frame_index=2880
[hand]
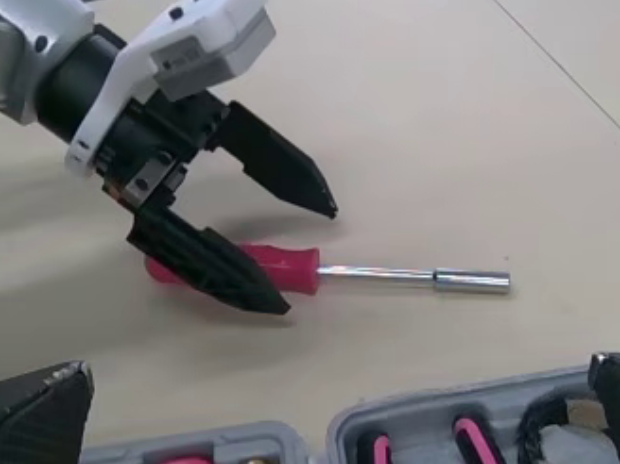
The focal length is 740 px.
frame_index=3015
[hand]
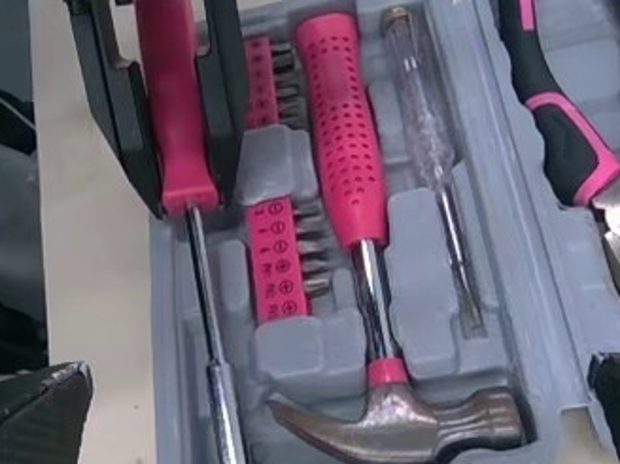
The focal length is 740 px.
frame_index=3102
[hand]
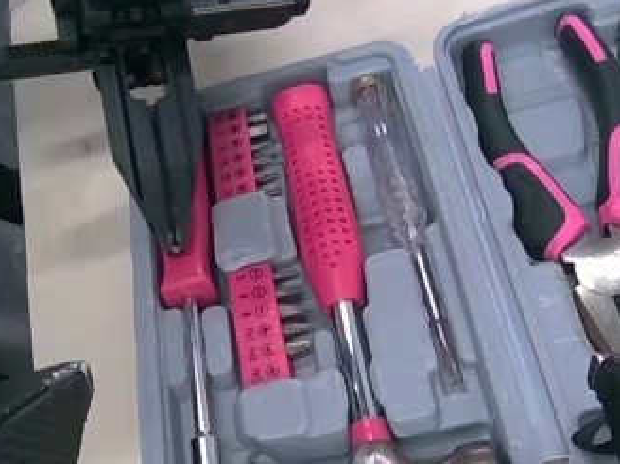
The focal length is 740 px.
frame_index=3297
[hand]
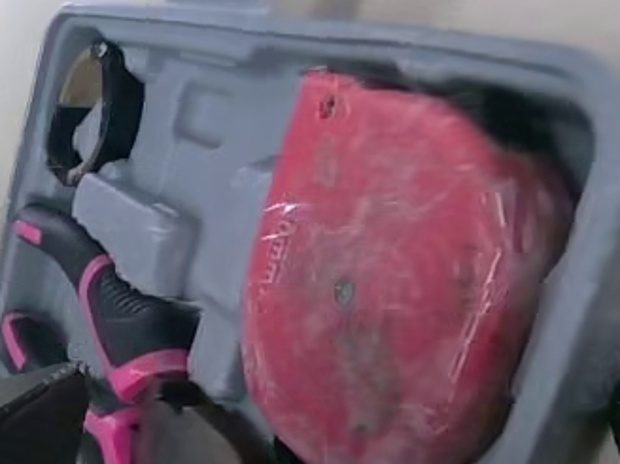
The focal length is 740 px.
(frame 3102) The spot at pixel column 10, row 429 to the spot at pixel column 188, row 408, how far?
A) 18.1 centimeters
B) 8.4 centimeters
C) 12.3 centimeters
A

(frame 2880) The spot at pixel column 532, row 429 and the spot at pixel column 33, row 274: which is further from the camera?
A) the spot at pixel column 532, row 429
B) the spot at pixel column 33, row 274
B

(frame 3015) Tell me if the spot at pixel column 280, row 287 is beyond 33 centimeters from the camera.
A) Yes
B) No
B

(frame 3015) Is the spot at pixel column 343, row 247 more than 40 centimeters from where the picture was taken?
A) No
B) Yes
A

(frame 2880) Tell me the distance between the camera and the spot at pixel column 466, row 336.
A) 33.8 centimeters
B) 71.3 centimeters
A

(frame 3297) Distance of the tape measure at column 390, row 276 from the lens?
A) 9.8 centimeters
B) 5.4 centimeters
A

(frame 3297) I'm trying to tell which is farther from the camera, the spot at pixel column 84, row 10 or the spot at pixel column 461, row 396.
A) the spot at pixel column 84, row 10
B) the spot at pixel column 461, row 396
A

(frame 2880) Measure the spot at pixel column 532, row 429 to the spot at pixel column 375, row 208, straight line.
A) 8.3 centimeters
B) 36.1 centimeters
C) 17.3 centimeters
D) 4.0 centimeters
C

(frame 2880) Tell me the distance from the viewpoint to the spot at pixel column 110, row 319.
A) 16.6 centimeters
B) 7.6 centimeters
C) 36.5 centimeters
C

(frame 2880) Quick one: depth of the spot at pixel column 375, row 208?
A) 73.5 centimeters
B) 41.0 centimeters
B

